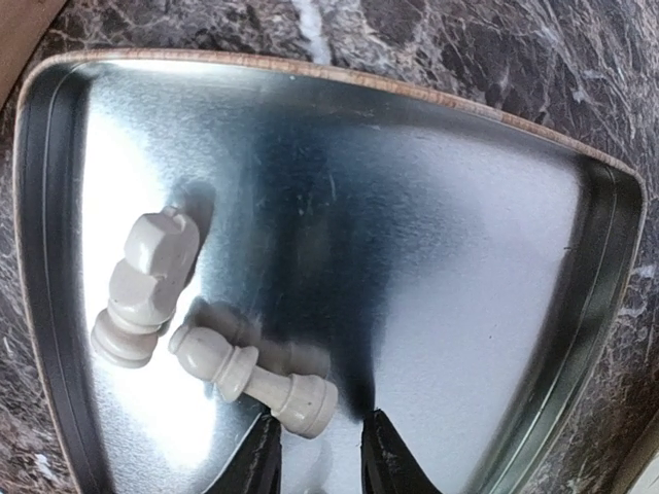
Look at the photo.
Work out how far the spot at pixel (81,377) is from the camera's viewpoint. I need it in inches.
Close to 3.4 inches.

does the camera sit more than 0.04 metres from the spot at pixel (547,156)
Yes

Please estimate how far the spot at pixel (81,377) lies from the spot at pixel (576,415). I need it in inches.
They're about 7.4 inches apart.

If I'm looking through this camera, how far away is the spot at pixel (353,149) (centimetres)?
I'd estimate 7.8 centimetres.

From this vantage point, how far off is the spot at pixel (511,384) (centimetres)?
It's 10.1 centimetres away.

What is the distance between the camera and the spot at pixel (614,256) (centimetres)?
Roughly 8.4 centimetres.

